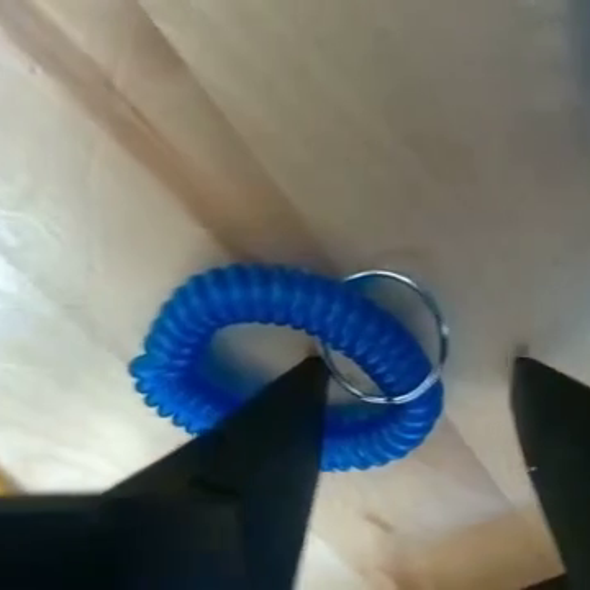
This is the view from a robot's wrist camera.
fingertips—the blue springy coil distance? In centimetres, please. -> ~4.2 cm
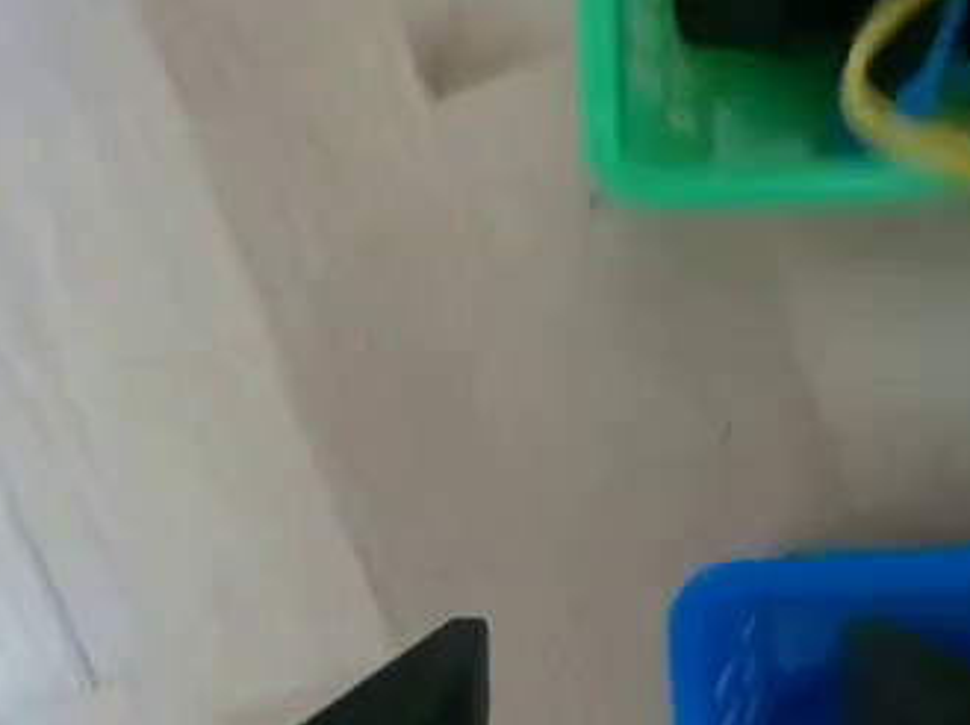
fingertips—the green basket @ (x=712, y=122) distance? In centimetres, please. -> ~10.2 cm
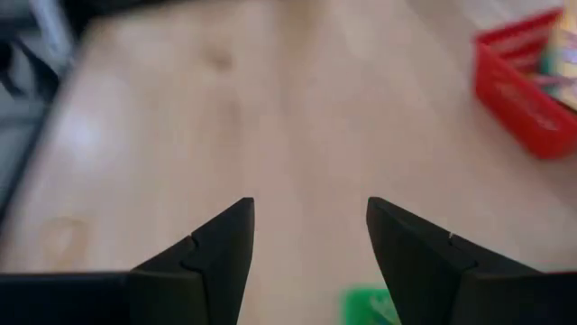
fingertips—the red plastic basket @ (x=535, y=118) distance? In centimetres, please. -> ~21.4 cm
